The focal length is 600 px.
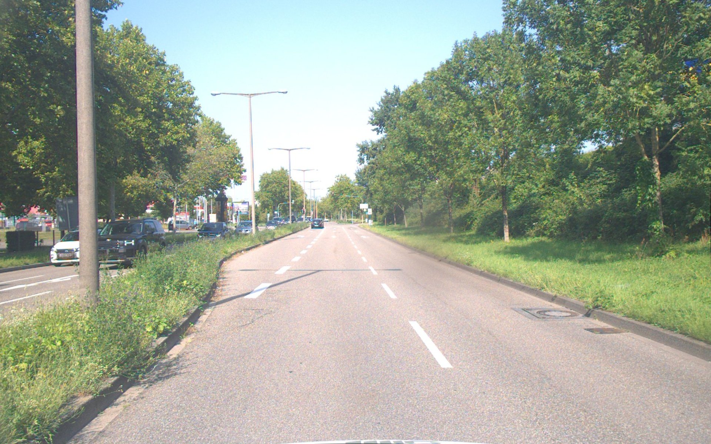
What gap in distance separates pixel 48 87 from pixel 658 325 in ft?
79.3

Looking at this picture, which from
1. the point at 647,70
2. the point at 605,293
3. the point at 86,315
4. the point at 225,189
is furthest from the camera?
the point at 225,189

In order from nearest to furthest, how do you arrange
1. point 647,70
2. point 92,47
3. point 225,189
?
1. point 92,47
2. point 647,70
3. point 225,189

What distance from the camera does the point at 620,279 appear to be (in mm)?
12357

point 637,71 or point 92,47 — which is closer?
point 92,47

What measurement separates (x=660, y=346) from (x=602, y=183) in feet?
73.5

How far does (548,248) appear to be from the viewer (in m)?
22.9

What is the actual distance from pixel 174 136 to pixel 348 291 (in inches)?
1129

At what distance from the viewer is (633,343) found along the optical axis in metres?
7.73

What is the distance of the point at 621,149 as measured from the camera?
17730 mm

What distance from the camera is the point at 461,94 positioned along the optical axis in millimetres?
30226

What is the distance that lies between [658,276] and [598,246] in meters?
8.82

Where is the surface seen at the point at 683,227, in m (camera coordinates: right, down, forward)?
(10.42, 0.29, 19.38)

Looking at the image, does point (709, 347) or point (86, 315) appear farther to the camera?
point (709, 347)

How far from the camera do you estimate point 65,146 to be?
101 feet

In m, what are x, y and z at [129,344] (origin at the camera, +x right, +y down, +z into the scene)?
(-2.09, 1.08, 5.39)

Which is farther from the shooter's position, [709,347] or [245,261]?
[245,261]

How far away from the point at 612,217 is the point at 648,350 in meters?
16.6

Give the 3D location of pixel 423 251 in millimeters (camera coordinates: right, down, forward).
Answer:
(3113, 1613, 30204)

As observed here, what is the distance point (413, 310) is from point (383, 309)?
53cm

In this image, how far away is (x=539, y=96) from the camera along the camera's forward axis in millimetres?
15308

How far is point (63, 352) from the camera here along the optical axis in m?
5.24

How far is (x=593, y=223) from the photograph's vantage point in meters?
24.5
